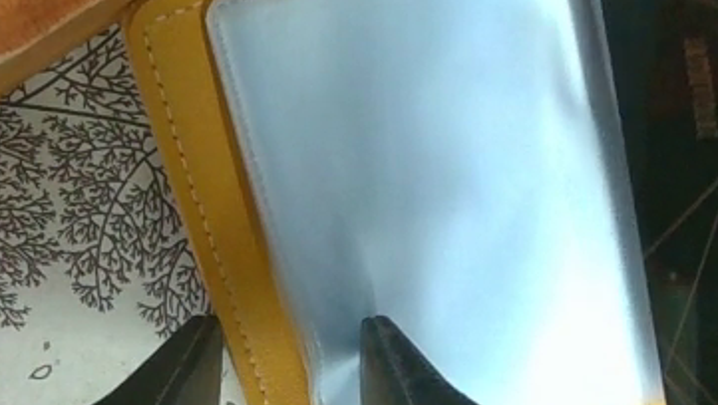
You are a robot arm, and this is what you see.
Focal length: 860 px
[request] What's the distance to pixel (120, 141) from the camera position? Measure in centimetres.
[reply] 14.0 centimetres
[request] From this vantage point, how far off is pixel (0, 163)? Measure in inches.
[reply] 5.4 inches
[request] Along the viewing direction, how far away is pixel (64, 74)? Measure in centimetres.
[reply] 13.7 centimetres
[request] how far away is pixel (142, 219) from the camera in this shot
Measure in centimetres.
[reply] 14.3 centimetres
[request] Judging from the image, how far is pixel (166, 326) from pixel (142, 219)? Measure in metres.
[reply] 0.020 metres
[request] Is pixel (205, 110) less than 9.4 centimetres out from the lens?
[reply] no
